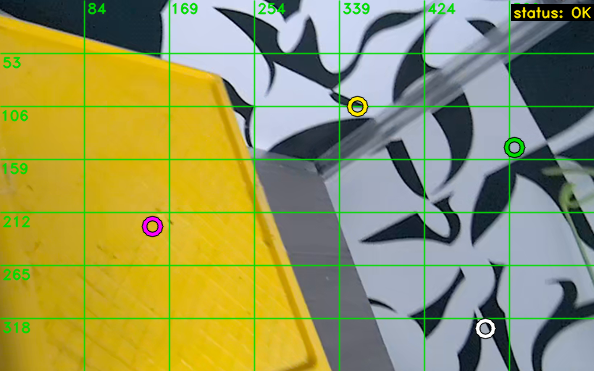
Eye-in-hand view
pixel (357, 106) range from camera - 87 cm
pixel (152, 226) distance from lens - 24 cm
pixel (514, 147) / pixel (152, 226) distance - 69 cm
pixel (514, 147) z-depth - 82 cm
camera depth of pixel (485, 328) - 81 cm
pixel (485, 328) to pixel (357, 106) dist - 38 cm
